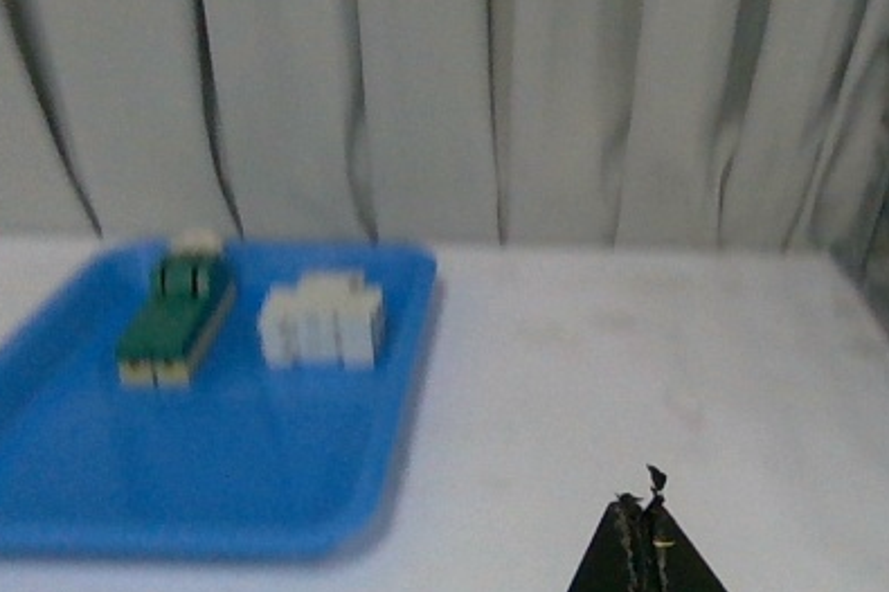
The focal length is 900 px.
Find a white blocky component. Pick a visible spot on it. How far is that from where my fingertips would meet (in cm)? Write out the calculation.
Where the fingertips would meet: at (620, 501), depth ≈ 10.2 cm
White blocky component: at (320, 323), depth ≈ 58.5 cm
Forward = object depth - fingertip depth = 58.5 - 10.2 = 48.3 cm
Right of the fingertips ≈ -15.3 cm
Down from the fingertips ≈ -1.4 cm
Straight-line distance = √(forward² + right² + down²) = √(48.3² + (-15.3)² + (-1.4)²) = 50.7 cm
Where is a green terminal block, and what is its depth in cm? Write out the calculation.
Pixel: (169, 334)
Edges: (148, 306), (213, 338)
Span in the image = √((213 - 148)² + (338 - 306)²) = 72 px
Physical span ≈ 4.8 cm
Distance from the camera = focal length · physical span / span in the image = 900 · 4.8 / 72 = 60.0 cm
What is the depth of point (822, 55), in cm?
64.9
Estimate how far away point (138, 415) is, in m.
0.552
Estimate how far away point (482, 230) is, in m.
0.748
